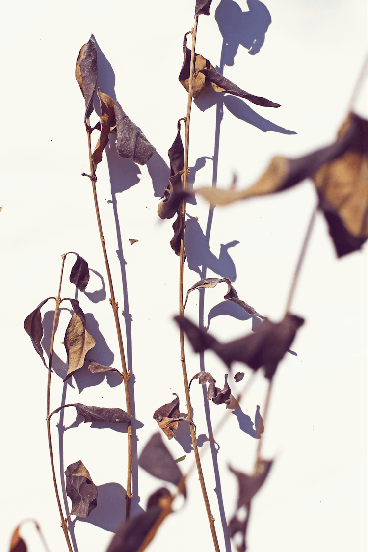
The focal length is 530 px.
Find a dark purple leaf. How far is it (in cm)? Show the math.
Location: (98, 414)
Edges: (52, 411), (131, 418)
Apparent size = √((131 − 52)² + (418 − 411)²) = 79 px
Physical size ≈ 3.8 cm
Depth = focal length × physical size / apparent size = 530 × 3.8 / 79 = 25.5 cm
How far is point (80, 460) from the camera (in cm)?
25.7
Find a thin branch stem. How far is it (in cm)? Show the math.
Location: (116, 323)
Edges: (89, 121), (127, 519)
Apparent size = √((127 − 89)² + (519 − 121)²) = 400 px
Physical size ≈ 19.3 cm
Depth = focal length × physical size / apparent size = 530 × 19.3 / 400 = 25.6 cm
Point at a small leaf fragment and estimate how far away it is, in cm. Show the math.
Location: (77, 339)
Edges: (67, 379), (78, 301)
Apparent size = √((78 − 67)² + (379 − 301)²) = 79 px
Physical size ≈ 3.8 cm
Depth = focal length × physical size / apparent size = 530 × 3.8 / 79 = 25.5 cm
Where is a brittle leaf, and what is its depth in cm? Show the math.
Location: (88, 73)
Edges: (85, 120), (92, 34)
Apparent size = √((92 − 85)² + (120 − 34)²) = 86 px
Physical size ≈ 4.2 cm
Depth = focal length × physical size / apparent size = 530 × 4.2 / 86 = 25.9 cm
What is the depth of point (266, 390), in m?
0.264
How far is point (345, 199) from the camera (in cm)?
27.2
